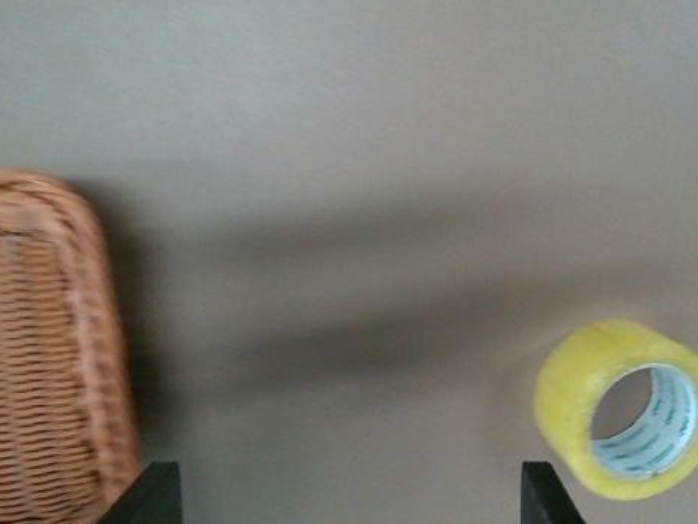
> Bucketing x into two bins where bin 0 is the right half, which does the tape fall in, column 0 or column 1?
Column 0.
> Drag the tape horizontally toward the nearest side edge of the frame. Which of its sides is at the front, left or right?
Right.
> To approach the brown basket seen at (21, 435), should a gripper at the image's centre head right or left in the picture?
Left.
